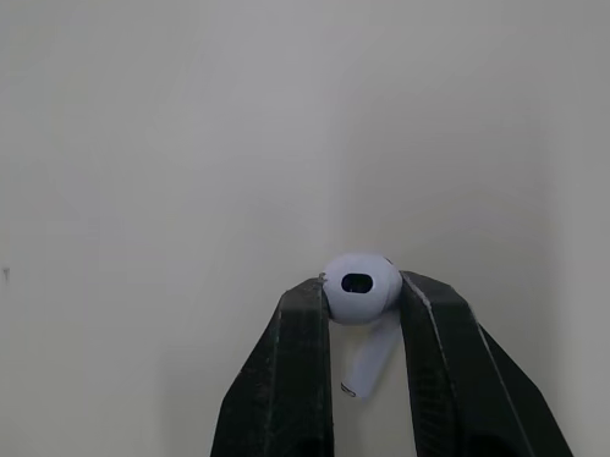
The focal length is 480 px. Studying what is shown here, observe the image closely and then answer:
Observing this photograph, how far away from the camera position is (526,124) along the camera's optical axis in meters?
0.11

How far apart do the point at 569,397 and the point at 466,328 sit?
0.06m

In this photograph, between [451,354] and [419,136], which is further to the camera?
[419,136]

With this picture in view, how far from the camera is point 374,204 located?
4.25 inches

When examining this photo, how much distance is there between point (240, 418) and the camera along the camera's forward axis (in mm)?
63

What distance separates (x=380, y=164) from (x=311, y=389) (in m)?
0.06

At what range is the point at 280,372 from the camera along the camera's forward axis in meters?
0.07

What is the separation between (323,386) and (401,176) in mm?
58

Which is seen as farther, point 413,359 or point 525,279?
point 525,279

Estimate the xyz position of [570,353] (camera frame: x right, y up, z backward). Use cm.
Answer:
(6.2, -2.9, -10.7)

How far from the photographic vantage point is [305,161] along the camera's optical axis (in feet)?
0.36

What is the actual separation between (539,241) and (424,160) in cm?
3.3

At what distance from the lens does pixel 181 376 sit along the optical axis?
111 mm

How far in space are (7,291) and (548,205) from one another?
0.13m

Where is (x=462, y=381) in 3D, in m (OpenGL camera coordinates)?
(0.022, -0.021, -0.064)

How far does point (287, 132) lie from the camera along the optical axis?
110 mm

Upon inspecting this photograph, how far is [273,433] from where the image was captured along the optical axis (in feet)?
0.20

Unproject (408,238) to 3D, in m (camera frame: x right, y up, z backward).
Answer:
(0.024, -0.002, -0.107)

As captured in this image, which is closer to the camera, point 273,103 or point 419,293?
point 419,293

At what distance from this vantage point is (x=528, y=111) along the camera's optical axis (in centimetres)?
10.8

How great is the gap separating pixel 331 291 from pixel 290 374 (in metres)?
0.03
